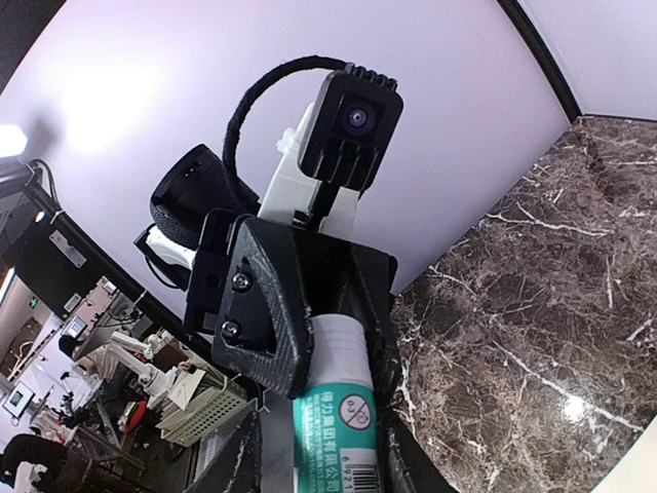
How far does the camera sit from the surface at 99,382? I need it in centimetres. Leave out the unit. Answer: 265.1
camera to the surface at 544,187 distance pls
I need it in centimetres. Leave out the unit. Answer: 57.3
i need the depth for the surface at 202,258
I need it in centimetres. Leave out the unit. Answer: 16.3
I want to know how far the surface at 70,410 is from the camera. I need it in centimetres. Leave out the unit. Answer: 249.4
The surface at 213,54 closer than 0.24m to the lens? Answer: no
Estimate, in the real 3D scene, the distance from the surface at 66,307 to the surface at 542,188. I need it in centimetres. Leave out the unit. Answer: 106.7
